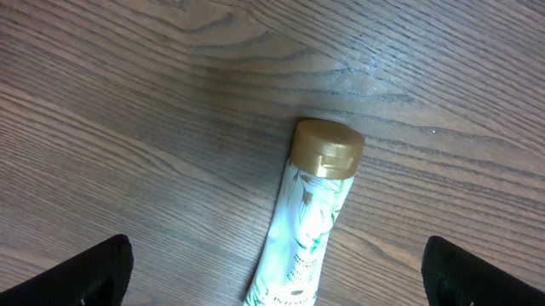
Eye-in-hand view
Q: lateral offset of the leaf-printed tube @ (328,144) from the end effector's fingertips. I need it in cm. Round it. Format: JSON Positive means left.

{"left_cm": -3}

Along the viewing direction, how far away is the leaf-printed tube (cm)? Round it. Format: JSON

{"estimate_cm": 17}

